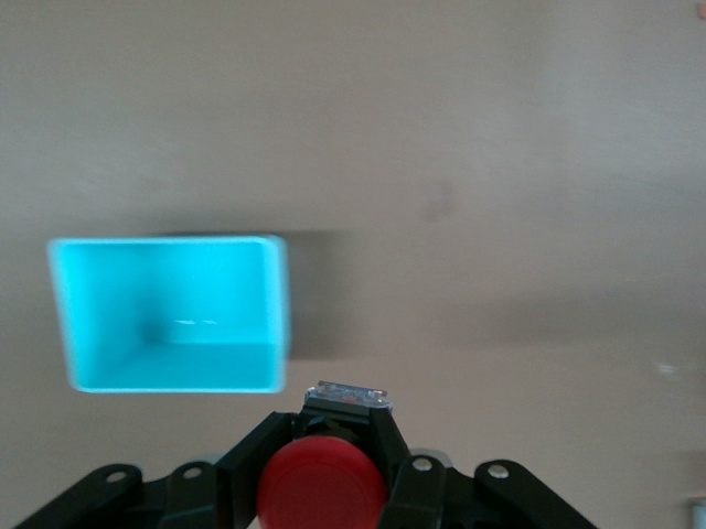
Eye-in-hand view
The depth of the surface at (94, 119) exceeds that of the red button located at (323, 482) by 22 cm.
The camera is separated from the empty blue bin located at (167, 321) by 36 cm.
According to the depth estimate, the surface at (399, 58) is 32 cm from the camera.
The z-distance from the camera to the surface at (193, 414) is 38 cm.
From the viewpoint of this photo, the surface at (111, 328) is 32 cm away.
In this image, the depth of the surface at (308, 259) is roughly 35 cm.
